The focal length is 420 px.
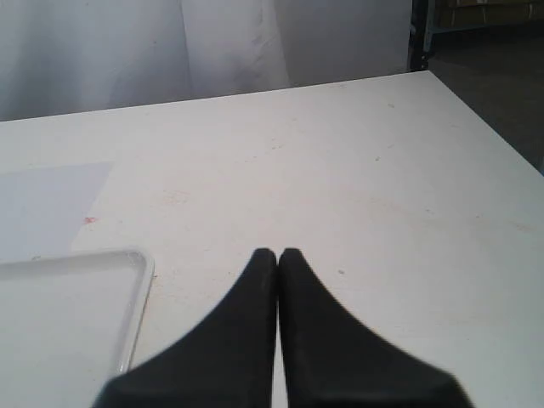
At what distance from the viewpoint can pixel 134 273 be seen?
14.59 inches

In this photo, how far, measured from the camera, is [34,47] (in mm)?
716

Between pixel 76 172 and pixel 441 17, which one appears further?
pixel 441 17

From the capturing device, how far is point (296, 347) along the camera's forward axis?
0.068 m

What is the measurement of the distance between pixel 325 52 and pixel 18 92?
0.551m

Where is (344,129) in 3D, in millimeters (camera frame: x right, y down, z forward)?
(99, -77, 560)

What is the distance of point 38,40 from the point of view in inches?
28.00

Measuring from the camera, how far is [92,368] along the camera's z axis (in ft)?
0.974

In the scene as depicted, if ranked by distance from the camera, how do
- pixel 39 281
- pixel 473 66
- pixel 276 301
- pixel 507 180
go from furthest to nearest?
1. pixel 473 66
2. pixel 507 180
3. pixel 39 281
4. pixel 276 301

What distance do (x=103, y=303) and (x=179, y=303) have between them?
0.064 m

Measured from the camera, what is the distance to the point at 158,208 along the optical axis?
1.472ft

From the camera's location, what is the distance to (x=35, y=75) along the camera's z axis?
2.418 ft

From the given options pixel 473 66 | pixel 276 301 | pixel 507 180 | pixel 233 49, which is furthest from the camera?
pixel 473 66

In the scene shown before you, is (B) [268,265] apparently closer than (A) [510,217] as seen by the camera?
Yes

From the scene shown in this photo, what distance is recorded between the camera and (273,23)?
2.365 feet

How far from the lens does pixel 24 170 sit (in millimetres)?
543

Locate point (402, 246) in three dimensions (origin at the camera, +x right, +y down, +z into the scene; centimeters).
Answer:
(11.6, 5.3, 37.0)

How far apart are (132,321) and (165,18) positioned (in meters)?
0.541

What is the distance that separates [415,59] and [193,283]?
2.432 feet

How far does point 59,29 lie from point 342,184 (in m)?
0.558

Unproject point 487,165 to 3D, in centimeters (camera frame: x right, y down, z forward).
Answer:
(23.7, -2.4, 46.2)

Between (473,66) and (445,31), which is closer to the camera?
(473,66)

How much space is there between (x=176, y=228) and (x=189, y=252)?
0.138 ft
